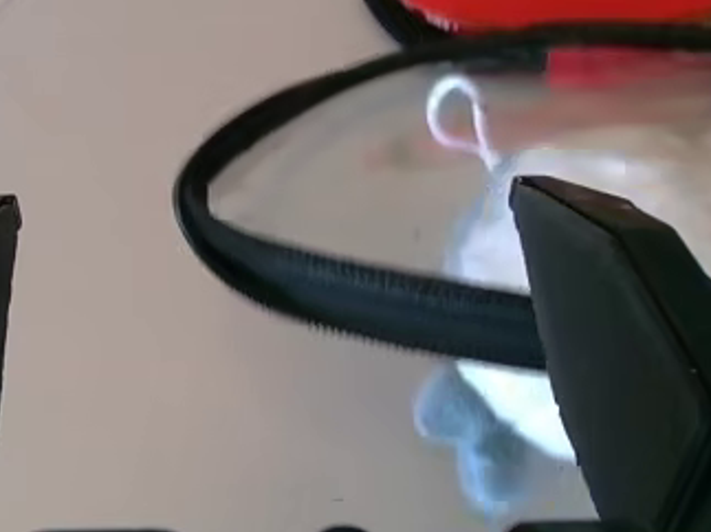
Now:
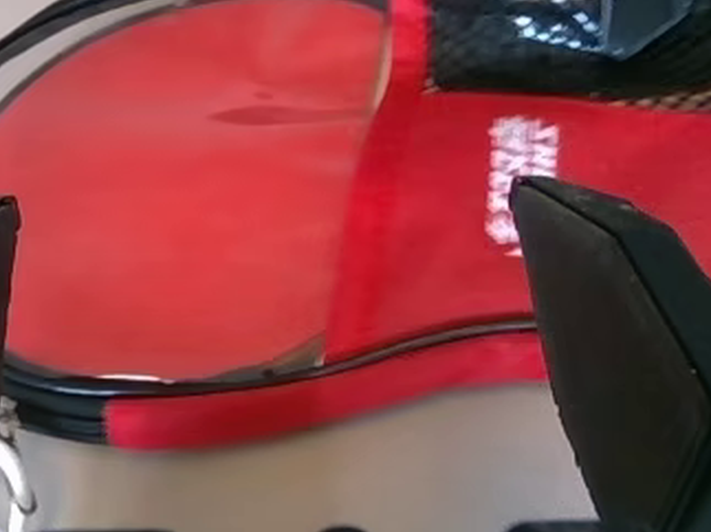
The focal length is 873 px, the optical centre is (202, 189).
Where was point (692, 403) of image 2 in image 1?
on the gripper
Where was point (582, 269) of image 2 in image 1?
on the gripper
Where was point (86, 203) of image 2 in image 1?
out of view
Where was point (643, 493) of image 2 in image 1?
on the gripper
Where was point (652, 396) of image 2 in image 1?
on the gripper
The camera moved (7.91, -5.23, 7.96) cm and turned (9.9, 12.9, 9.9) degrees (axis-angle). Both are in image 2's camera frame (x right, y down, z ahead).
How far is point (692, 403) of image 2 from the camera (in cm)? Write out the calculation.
Same point in image 1: it moves with the camera, so can't triangulate
Estimated depth: about 7.5 cm
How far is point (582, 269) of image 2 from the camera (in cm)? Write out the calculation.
Same point in image 1: it moves with the camera, so can't triangulate
Estimated depth: about 9.9 cm
